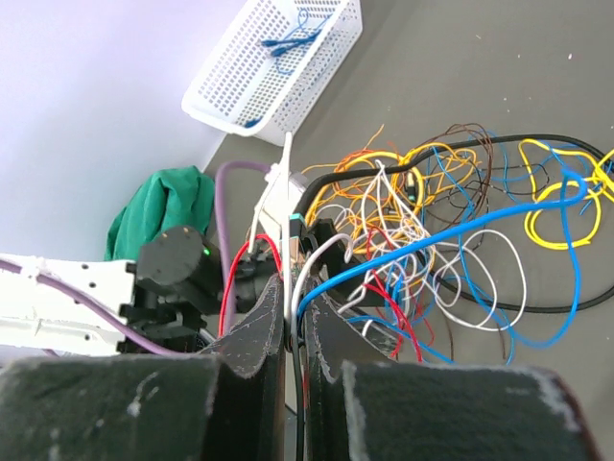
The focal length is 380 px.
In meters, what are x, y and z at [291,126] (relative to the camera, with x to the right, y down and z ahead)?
(-0.028, -0.191, 0.669)

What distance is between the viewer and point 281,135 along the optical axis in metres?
0.664

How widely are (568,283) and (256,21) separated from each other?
0.732 metres

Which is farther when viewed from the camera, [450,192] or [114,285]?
[450,192]

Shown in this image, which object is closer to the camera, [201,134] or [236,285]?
[236,285]

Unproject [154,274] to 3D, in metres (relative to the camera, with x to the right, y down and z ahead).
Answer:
(-0.129, 0.034, 0.318)

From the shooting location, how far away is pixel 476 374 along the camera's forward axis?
34 millimetres

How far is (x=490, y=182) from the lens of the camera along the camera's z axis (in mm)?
475

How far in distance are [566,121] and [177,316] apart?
1.664 feet

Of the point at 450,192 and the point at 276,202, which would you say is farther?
the point at 450,192

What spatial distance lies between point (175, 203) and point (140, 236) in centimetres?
9.5

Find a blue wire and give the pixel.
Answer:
(429, 240)

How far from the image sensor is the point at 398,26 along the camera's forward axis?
66.7cm

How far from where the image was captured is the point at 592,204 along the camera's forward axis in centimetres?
40.9

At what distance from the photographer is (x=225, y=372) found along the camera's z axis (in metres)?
0.034

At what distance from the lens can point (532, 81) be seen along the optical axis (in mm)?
498

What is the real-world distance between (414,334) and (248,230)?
1.092ft

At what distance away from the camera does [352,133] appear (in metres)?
0.624
